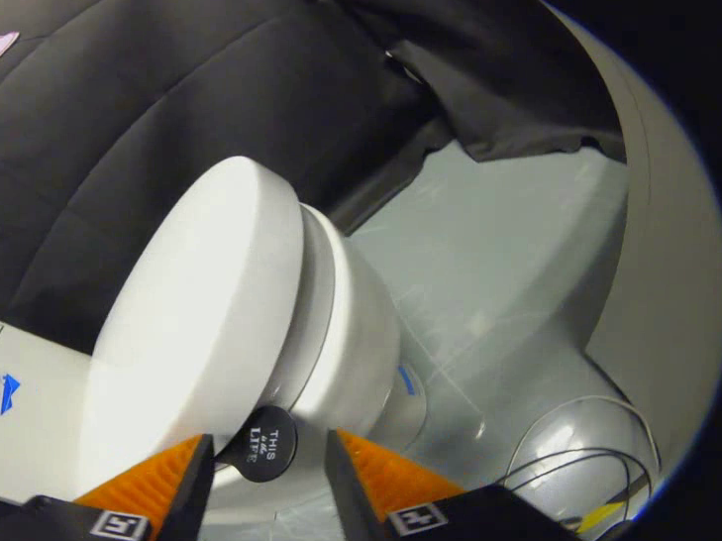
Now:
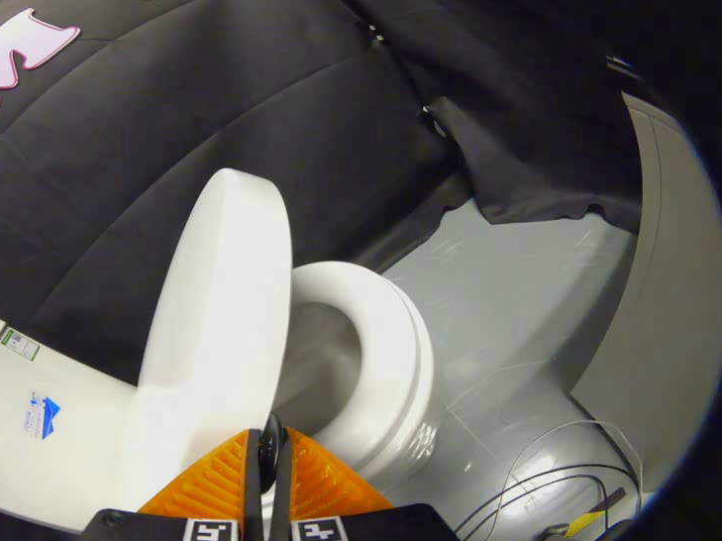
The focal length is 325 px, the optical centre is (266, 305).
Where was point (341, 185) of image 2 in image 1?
[302, 135]
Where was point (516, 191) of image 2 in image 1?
[500, 128]
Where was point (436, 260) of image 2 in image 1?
[420, 204]
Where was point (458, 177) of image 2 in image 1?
[439, 119]
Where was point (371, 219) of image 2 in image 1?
[343, 168]
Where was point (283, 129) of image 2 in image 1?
[229, 84]
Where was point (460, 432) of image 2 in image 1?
[456, 399]
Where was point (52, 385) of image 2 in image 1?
[15, 362]
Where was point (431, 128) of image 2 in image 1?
[401, 73]
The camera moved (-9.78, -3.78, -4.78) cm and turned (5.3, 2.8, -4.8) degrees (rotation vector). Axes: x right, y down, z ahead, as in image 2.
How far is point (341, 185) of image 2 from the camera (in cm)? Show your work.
Match in image 1: (302, 135)
Lens distortion: too large to triangulate
Depth by eye ≈ 72.6 cm
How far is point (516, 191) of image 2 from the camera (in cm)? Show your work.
Match in image 1: (500, 128)
Lens distortion: too large to triangulate
Depth by eye ≈ 64.0 cm
